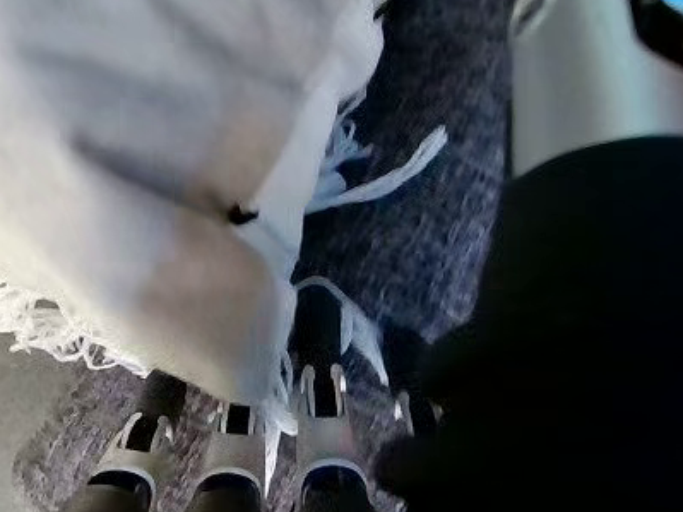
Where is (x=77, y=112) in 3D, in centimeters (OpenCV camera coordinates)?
(-5.3, -2.9, 10.0)

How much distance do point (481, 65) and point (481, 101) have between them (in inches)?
0.65

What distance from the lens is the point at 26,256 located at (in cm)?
11.2

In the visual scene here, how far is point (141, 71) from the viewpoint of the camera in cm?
10.3

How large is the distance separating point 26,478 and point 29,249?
13.5 centimetres

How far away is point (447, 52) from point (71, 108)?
138 mm

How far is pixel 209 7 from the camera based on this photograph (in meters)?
0.105

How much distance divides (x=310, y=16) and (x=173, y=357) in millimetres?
86

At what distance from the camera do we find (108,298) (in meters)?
0.107

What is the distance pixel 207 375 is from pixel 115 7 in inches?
3.17

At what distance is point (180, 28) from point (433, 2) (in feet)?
0.457

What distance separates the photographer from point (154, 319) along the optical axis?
4.25 inches

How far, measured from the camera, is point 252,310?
119 mm

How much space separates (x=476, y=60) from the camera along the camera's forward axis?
18.7 cm

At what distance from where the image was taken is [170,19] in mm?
103

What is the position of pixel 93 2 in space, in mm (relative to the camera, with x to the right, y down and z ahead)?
(-49, -50, 98)

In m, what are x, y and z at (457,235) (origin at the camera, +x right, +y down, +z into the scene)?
(0.034, -0.006, 0.160)

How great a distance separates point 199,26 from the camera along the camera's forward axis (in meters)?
0.106
